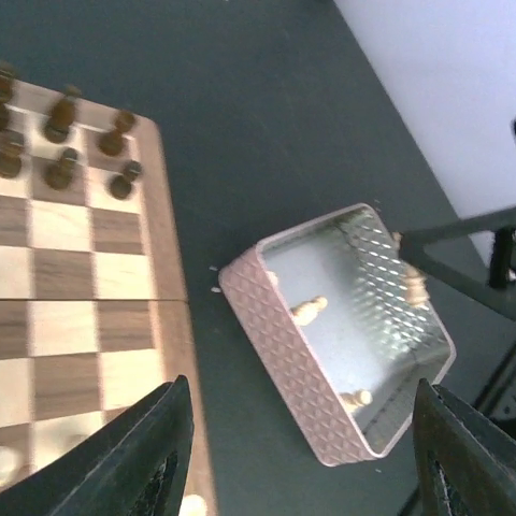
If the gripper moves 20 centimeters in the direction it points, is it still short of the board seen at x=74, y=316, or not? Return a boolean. false
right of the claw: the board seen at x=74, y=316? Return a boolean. false
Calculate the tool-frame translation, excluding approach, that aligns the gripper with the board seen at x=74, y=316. left 12.0 centimeters / down 4.8 centimeters
